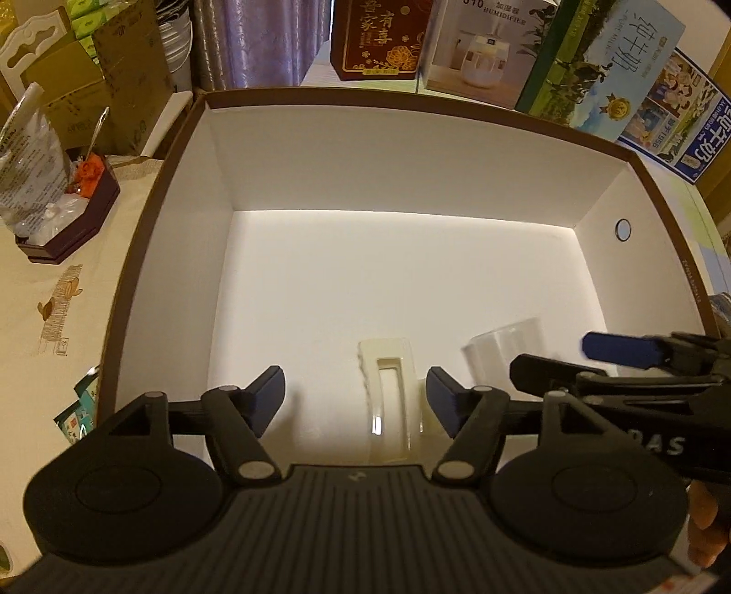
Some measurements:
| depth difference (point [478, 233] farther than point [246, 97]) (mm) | 106 |
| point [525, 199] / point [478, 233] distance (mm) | 53 |
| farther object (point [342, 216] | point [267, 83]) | point [267, 83] |
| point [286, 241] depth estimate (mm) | 259 |
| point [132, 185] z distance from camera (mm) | 635 |
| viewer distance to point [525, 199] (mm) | 264 |
